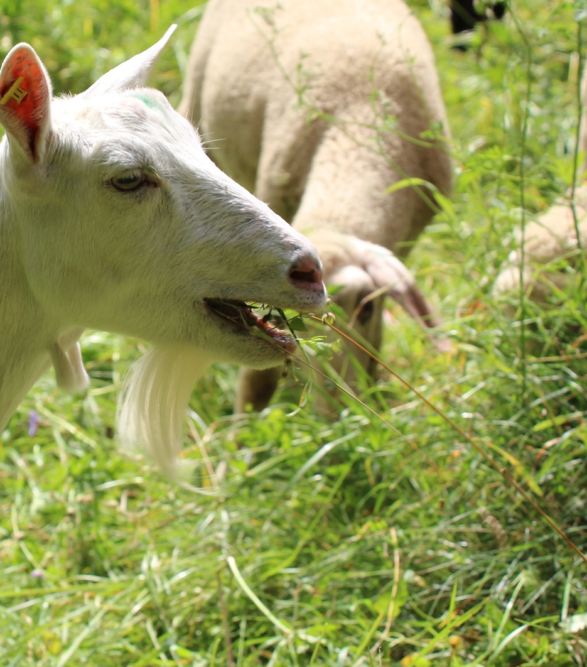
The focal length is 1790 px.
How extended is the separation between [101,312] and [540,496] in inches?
100

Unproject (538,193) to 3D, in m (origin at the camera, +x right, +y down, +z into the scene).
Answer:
(1.25, -0.71, 9.06)

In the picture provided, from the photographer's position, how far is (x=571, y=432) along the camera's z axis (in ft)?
20.4

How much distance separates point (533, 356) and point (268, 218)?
121 inches

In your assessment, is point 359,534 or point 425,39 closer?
point 359,534

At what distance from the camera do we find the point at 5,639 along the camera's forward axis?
623cm

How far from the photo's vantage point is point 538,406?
21.9ft

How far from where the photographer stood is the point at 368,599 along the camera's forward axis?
6.26 m

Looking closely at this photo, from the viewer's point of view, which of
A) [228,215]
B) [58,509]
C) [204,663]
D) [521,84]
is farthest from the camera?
[521,84]

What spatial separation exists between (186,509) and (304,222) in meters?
1.33

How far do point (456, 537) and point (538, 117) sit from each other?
428 cm

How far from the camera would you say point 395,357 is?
894 centimetres

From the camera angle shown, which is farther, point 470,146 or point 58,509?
point 470,146

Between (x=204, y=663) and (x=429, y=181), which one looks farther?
(x=429, y=181)

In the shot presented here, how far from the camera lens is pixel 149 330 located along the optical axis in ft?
13.7

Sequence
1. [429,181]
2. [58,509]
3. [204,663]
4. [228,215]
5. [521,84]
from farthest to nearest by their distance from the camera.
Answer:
[521,84] > [429,181] > [58,509] > [204,663] > [228,215]

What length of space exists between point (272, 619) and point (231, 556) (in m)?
0.58

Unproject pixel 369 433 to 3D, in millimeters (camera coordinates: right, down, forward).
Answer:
(300, 395, 7044)

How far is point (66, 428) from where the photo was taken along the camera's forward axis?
8195mm

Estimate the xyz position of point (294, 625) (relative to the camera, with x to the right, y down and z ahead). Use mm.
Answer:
(4, 1009, 6162)

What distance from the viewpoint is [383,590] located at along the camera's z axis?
6263 mm

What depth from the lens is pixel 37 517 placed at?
748 cm

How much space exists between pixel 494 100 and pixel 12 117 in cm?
645
